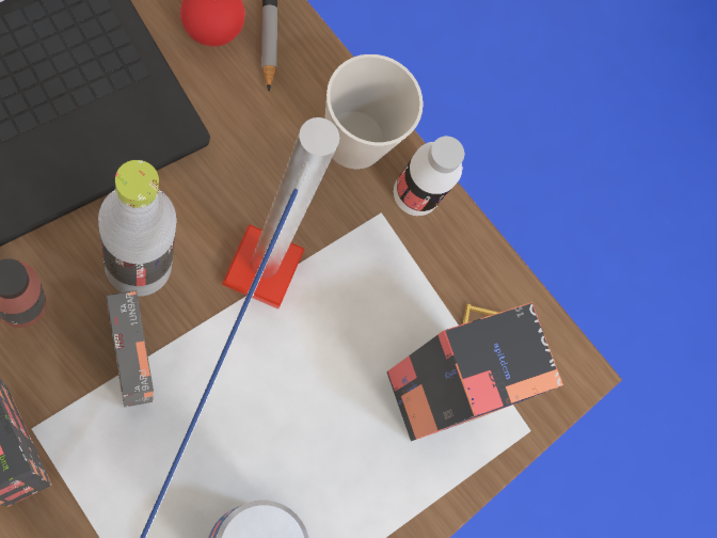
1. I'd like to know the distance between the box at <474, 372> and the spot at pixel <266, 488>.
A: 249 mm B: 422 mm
A
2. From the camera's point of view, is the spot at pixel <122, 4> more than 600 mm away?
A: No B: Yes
B
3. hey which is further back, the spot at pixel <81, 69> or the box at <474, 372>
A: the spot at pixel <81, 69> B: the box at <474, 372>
A
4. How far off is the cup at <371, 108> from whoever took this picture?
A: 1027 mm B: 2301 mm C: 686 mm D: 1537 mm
A
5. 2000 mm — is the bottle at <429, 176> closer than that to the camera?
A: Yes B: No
A
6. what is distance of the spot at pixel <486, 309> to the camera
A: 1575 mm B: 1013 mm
B
